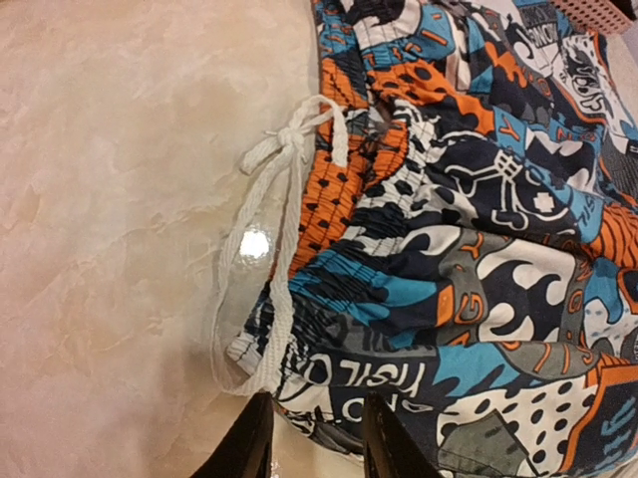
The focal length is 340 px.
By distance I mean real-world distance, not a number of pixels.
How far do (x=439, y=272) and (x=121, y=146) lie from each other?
17.3cm

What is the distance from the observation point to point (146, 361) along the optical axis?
0.138m

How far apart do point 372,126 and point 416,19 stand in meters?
0.089

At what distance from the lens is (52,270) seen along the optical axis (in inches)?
5.27

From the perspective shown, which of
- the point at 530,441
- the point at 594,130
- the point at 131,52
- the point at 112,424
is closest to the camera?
the point at 112,424

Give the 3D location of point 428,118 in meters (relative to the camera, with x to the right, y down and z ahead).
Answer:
(0.064, -0.066, 0.179)

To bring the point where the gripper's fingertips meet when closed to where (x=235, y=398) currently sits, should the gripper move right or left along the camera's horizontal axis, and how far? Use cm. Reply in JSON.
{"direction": "left", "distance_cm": 3.9}

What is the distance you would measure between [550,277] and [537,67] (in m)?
0.218

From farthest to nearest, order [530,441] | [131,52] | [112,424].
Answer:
[131,52], [530,441], [112,424]

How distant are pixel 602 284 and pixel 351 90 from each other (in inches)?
9.48

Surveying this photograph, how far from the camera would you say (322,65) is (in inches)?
7.90

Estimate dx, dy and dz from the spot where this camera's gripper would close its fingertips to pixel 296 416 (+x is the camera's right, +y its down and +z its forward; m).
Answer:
(-0.009, 0.027, 0.040)

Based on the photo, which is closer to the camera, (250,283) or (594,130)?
(250,283)

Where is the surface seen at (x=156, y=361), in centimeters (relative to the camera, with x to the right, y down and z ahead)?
(-7.5, 6.0, 13.9)

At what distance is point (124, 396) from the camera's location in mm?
131

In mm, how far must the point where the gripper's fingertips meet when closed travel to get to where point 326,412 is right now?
42

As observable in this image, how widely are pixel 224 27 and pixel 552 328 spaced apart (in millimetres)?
299

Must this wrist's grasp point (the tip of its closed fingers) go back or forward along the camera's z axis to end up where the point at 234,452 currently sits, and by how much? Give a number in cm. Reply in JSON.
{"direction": "back", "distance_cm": 3.1}

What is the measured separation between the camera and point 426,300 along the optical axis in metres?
0.138

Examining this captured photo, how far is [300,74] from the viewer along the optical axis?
0.195m

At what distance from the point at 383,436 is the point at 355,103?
0.173 metres

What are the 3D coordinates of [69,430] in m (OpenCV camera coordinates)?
(-0.123, 0.098, 0.117)

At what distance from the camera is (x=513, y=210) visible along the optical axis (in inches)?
6.32

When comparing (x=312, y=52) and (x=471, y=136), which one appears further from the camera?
(x=312, y=52)

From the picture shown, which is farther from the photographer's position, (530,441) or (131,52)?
(131,52)

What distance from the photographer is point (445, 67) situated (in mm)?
200

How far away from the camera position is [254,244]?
0.539ft
